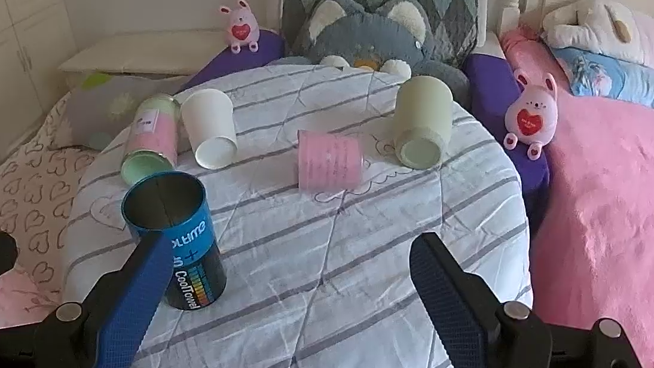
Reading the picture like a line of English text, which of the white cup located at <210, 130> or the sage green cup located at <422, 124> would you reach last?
the sage green cup
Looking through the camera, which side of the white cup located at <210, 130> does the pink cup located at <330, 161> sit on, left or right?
right
